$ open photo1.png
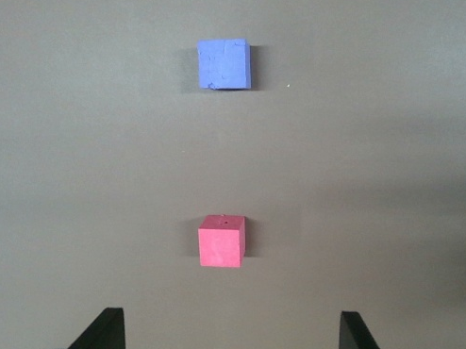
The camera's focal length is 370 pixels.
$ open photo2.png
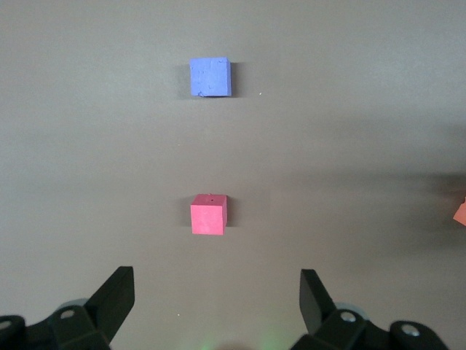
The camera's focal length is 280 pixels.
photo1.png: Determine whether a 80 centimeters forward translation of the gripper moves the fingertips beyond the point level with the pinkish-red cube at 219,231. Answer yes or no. Yes
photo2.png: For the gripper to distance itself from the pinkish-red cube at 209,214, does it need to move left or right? Right
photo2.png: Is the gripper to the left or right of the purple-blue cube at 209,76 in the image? Right
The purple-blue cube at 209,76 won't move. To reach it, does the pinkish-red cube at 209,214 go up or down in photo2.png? Up
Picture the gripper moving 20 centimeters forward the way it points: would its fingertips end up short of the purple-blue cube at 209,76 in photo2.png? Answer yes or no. Yes
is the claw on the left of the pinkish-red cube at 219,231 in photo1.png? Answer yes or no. No
